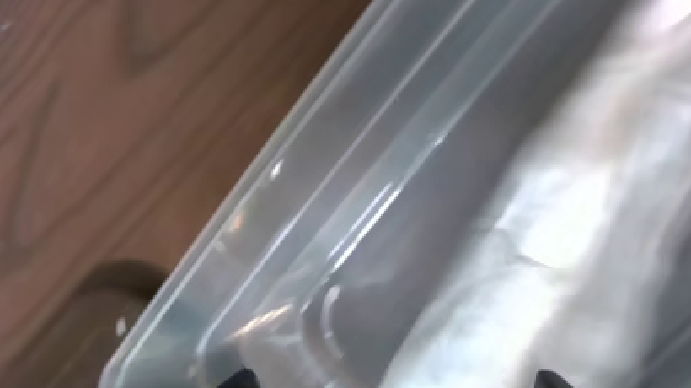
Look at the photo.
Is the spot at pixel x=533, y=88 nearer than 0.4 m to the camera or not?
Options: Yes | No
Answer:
Yes
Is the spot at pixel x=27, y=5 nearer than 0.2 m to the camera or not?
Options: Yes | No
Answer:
No
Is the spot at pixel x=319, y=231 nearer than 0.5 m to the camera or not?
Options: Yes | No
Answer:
Yes
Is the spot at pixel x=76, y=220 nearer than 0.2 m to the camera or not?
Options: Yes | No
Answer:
No
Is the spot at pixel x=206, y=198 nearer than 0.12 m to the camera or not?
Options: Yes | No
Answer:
No
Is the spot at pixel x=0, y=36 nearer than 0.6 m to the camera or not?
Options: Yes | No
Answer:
Yes
